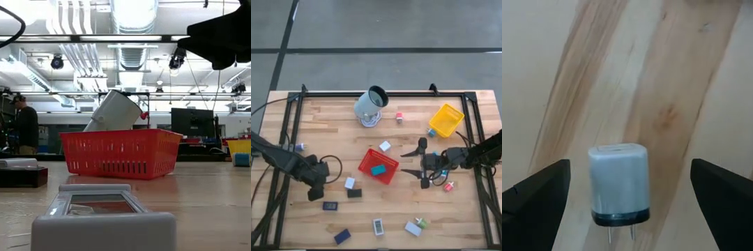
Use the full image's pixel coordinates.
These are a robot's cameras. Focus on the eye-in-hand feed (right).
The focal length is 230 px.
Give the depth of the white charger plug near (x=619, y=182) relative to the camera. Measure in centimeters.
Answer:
10.1
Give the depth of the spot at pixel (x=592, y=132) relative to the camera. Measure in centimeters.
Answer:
12.7
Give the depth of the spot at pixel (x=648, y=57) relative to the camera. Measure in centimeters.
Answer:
12.8
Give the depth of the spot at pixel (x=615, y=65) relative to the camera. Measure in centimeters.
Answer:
12.5
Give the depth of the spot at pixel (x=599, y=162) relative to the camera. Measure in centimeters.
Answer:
10.0
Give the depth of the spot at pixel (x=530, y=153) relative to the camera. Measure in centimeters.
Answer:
12.2
